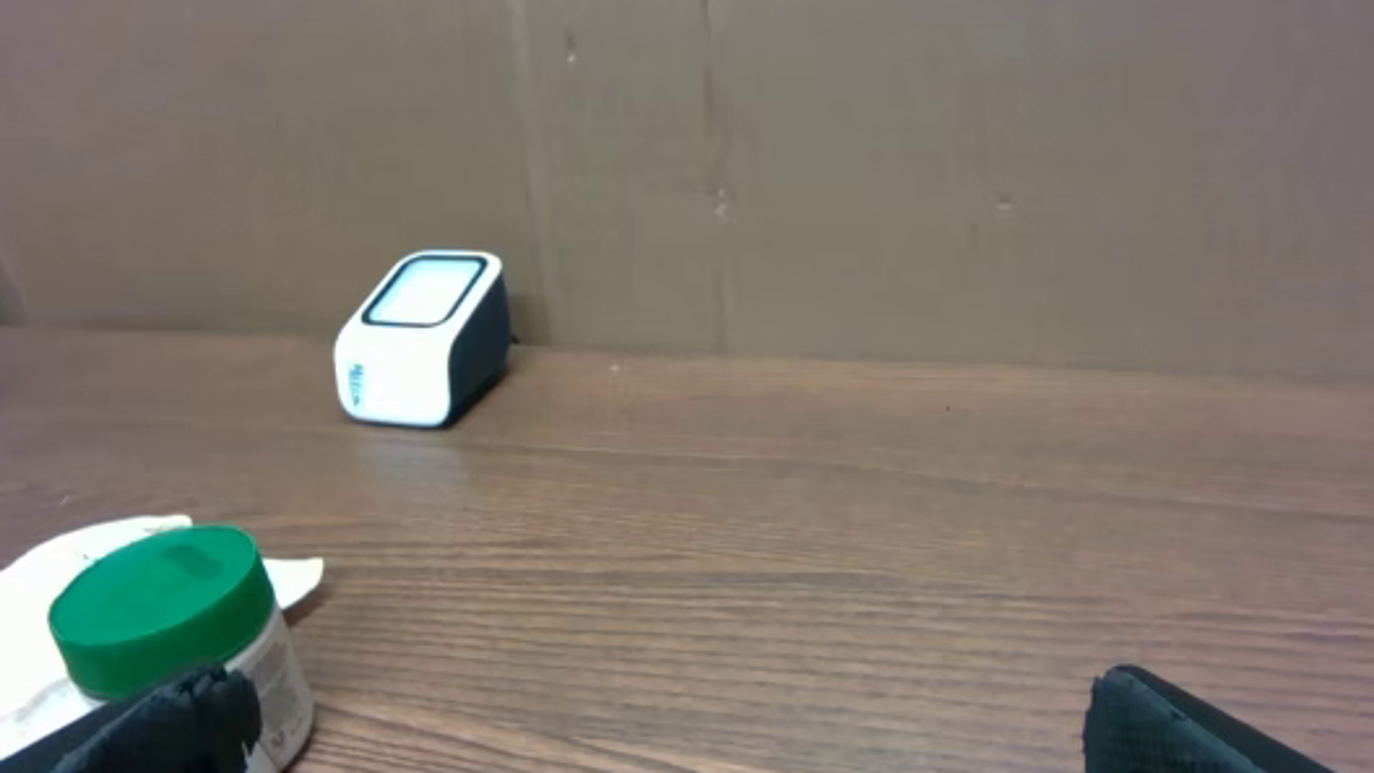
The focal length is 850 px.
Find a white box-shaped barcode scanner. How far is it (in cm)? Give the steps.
Location: (422, 344)
Opposite edges: (336, 338), (511, 338)
Size in pixels = 511 - 336 = 175 px
Actual size: about 12.0 cm
Distance from the camera = focal length * actual size / size in pixels = 850 * 12.0 / 175 = 58.3 cm
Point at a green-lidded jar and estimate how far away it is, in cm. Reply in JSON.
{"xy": [167, 607], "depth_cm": 27.9}
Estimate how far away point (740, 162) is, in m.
0.592
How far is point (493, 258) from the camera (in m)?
0.612
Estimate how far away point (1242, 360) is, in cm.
55.9
